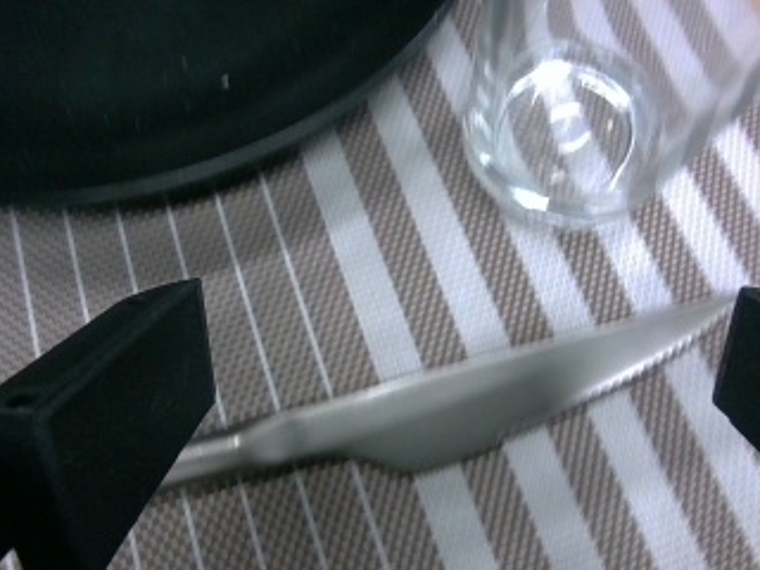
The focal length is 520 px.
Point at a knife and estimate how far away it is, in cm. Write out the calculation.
Pixel: (471, 397)
Endpoints: (439, 368), (464, 457)
Size in pixels = sqrt((464 - 439)^2 + (457 - 368)^2) = 92 px
Physical size ≈ 2.2 cm
Distance from the camera = focal length * physical size / size in pixels = 520 * 2.2 / 92 = 12.4 cm
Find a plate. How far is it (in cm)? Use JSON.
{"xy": [150, 81], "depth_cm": 14.1}
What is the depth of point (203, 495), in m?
0.12
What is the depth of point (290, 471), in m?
0.12
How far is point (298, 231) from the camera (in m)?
0.14
